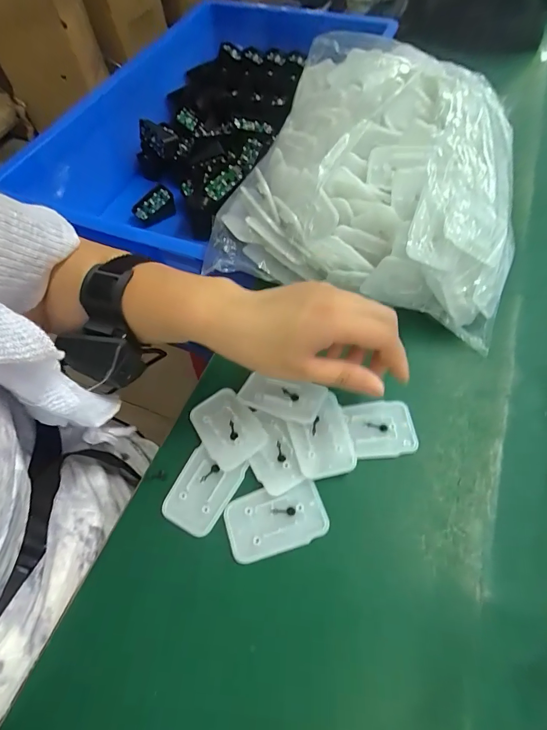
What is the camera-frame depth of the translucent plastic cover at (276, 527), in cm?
27.1
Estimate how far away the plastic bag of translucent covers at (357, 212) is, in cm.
37.8
